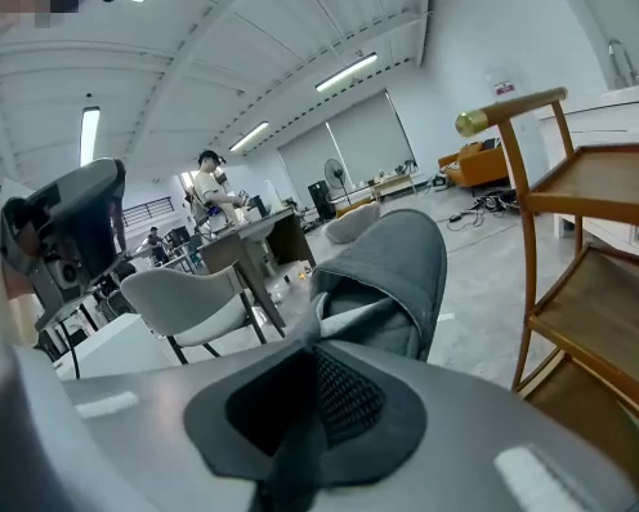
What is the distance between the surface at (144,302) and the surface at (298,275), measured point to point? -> Around 173.7 cm, point to point.
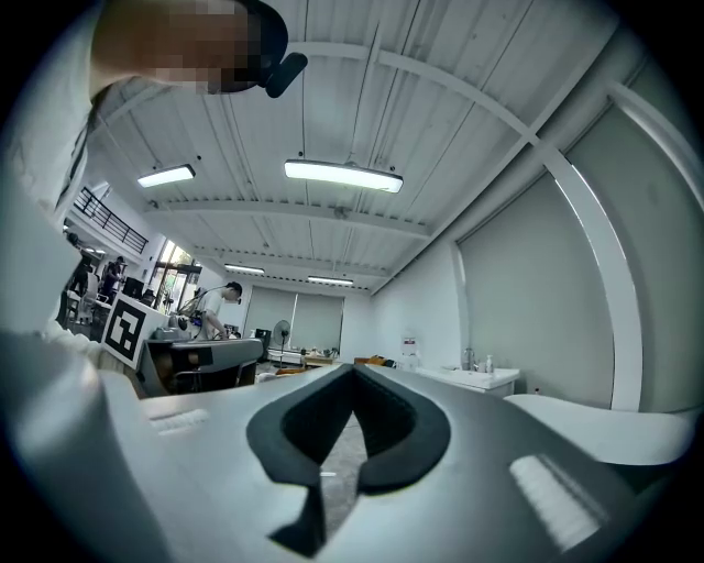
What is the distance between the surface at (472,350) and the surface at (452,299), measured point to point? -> Around 76.6 cm, point to point.
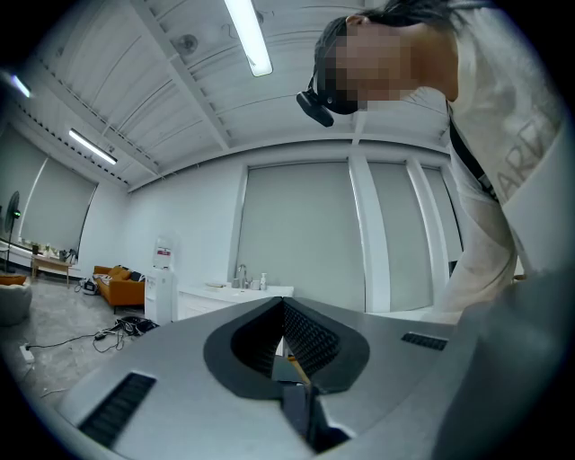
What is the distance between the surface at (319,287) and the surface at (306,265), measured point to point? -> Around 29.1 cm, point to point.
